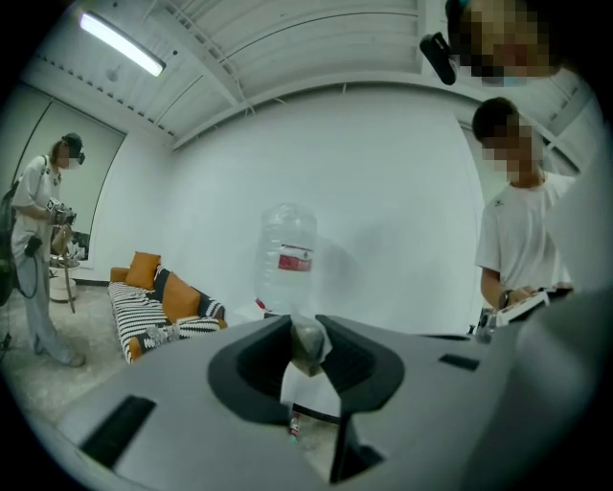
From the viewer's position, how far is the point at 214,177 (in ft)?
4.216

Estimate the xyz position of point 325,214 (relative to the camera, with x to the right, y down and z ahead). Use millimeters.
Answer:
(106, -187, 843)

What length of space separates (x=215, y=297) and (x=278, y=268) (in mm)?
843

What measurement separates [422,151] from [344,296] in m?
1.072

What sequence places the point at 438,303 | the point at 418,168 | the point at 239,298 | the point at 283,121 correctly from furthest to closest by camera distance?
the point at 283,121
the point at 239,298
the point at 418,168
the point at 438,303

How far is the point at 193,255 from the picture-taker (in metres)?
1.180

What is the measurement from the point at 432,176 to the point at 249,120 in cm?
190.4

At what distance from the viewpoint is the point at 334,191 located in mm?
850

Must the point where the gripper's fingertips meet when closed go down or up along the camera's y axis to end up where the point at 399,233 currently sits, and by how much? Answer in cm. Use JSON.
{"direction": "up", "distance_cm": 11.9}

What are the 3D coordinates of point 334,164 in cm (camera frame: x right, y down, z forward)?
(18.3, -54.3, 88.4)

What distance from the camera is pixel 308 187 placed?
911 millimetres

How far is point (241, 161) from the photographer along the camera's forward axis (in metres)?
1.186

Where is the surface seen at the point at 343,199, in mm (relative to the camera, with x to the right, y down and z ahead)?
(214, -272, 824)

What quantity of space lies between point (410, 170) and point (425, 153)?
20.5 centimetres

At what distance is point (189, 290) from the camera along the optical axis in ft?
3.112

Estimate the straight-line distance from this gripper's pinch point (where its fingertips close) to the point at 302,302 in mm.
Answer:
590

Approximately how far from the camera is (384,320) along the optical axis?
64.0 cm

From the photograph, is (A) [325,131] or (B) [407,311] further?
(A) [325,131]

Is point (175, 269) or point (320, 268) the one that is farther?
point (175, 269)

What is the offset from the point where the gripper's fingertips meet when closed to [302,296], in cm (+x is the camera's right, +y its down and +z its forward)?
(-3.1, 17.9, 52.5)

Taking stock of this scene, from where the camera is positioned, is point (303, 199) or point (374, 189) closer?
point (374, 189)

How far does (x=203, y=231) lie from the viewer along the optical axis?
1181 millimetres

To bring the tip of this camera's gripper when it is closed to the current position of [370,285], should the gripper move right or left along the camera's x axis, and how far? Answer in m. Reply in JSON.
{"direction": "right", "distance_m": 0.316}

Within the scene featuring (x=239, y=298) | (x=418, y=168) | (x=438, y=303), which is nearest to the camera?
(x=438, y=303)

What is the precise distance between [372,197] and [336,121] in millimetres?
759

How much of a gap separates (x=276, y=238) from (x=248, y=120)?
1741 mm

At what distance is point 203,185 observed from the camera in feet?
4.364
